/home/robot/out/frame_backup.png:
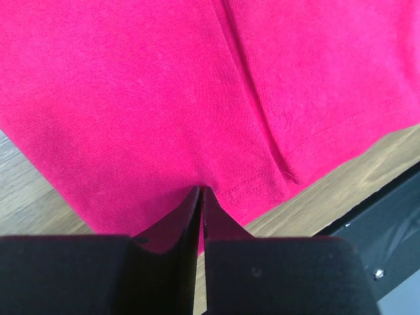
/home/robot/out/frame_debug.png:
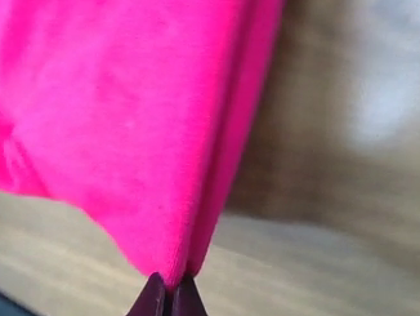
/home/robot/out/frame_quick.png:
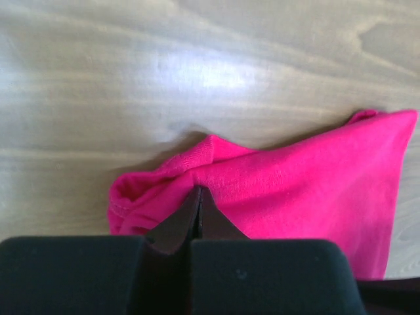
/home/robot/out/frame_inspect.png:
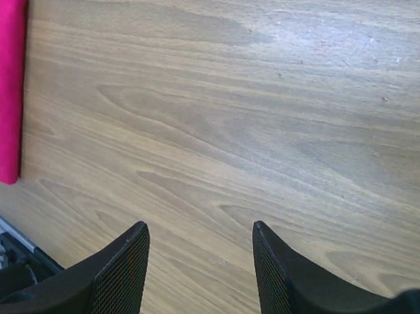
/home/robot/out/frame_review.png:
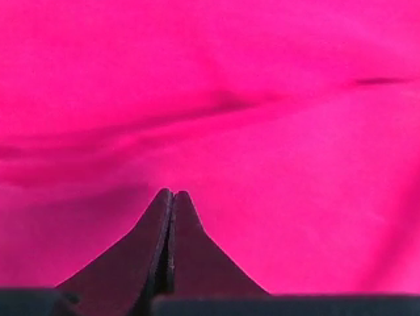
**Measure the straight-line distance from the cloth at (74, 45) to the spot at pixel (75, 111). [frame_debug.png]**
around 2.5 cm

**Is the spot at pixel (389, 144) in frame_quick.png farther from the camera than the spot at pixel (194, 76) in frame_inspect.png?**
no

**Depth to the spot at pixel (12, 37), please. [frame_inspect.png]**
around 41.6 cm

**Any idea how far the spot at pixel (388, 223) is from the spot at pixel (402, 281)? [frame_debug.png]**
around 1.9 cm

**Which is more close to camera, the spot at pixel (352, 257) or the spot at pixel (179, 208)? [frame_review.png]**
the spot at pixel (179, 208)

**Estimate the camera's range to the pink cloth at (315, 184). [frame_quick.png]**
around 19.6 cm

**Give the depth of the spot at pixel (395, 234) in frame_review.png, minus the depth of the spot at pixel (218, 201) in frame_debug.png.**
7.3 cm

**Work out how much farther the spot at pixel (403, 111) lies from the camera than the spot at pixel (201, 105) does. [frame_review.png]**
around 4.3 cm

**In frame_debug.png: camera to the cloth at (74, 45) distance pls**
around 19.9 cm

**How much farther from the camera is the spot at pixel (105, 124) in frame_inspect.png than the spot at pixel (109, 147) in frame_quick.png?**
23.7 cm

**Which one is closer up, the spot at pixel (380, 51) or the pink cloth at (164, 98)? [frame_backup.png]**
the pink cloth at (164, 98)

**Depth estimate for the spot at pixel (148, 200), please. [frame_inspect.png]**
around 34.2 cm

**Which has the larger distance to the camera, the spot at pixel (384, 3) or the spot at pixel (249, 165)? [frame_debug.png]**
the spot at pixel (249, 165)

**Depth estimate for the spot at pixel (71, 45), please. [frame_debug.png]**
around 20.0 cm

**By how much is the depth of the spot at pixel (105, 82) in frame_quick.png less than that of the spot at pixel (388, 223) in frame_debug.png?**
3.4 cm

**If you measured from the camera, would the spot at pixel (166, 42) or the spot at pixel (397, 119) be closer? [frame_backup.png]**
the spot at pixel (166, 42)

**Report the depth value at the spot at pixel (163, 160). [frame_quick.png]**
around 14.5 cm

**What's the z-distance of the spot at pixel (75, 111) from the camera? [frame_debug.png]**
around 19.9 cm

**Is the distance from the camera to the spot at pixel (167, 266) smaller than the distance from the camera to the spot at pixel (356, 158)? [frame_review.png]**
yes

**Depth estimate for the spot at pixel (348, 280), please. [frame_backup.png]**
around 3.0 cm

